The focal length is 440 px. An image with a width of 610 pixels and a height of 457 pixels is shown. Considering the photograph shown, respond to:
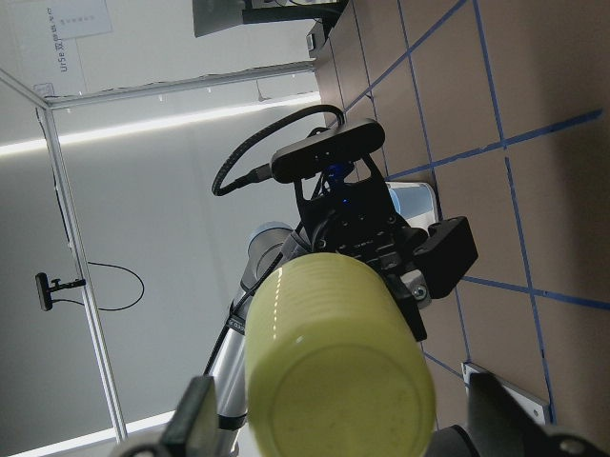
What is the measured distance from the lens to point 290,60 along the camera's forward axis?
2367 millimetres

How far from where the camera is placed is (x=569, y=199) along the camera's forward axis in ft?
1.935

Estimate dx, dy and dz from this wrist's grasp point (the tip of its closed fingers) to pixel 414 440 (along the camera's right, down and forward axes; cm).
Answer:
(2.4, 1.3, -1.2)

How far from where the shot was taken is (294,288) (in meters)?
0.174

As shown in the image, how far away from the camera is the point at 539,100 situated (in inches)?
23.73

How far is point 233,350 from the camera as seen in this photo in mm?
590

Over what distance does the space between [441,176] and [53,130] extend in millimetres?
1253

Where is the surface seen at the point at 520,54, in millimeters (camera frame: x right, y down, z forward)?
(299, -243, 617)

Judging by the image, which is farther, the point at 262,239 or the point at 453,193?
the point at 453,193

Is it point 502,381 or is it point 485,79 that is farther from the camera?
point 502,381

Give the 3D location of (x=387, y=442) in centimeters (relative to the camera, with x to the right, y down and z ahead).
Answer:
(2.7, 7.1, 14.7)

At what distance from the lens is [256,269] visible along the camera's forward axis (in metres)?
0.528

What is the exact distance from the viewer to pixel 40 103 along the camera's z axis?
4.584 feet

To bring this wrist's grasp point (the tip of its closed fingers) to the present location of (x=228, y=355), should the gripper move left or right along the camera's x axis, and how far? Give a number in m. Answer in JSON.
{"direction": "left", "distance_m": 0.117}

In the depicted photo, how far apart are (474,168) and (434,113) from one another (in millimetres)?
157

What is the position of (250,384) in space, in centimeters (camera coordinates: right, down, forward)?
(-1.9, 5.3, 15.0)

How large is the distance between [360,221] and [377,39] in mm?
870

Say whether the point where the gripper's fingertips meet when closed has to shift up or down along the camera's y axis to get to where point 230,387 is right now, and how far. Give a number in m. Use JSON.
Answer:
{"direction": "down", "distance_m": 0.156}

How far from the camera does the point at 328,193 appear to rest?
32.9 cm

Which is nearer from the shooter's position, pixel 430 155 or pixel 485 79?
pixel 485 79

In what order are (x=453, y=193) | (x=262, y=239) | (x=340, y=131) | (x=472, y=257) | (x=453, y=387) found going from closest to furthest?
(x=472, y=257) → (x=340, y=131) → (x=262, y=239) → (x=453, y=193) → (x=453, y=387)

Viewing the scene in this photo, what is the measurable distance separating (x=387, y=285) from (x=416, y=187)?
75.9 cm

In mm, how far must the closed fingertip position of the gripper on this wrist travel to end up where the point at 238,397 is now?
491

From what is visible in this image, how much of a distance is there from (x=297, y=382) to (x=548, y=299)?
2.125ft

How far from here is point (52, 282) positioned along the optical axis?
1451mm

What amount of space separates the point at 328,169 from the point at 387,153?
84.6 cm

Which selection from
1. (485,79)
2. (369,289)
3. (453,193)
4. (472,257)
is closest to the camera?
(369,289)
